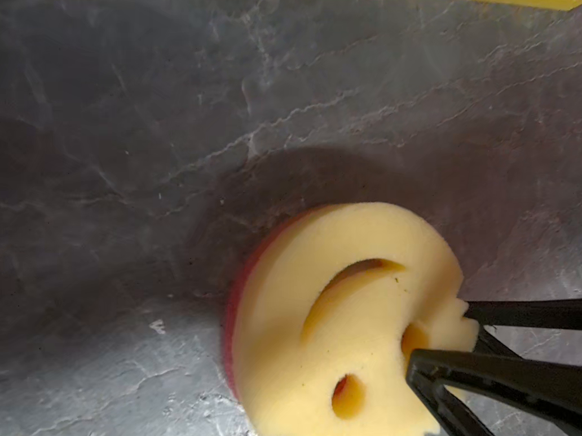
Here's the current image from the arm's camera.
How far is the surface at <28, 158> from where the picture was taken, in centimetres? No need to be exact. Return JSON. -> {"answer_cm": 14}
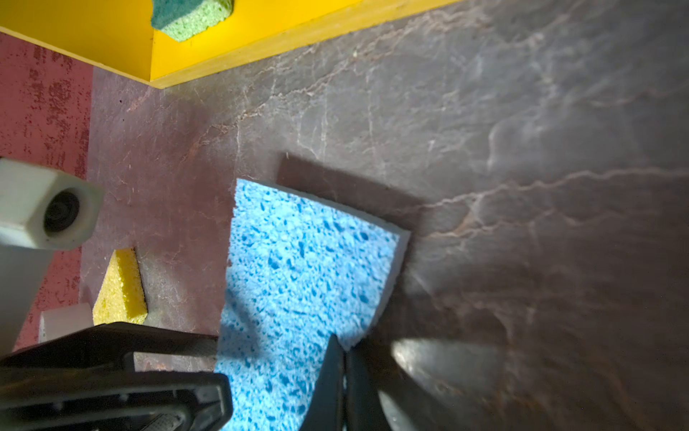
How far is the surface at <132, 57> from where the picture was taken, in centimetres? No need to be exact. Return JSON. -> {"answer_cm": 20}
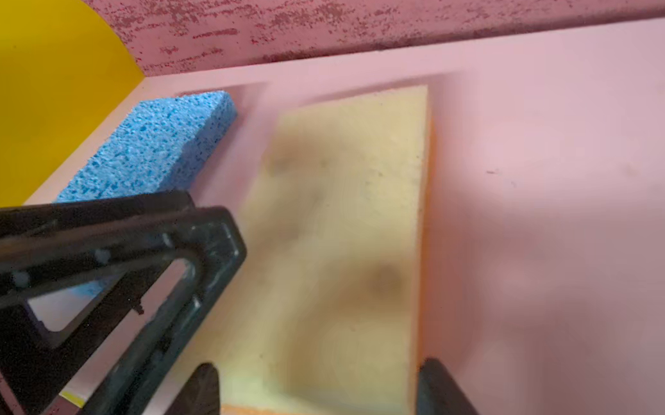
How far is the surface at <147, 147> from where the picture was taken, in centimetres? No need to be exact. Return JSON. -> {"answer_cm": 23}
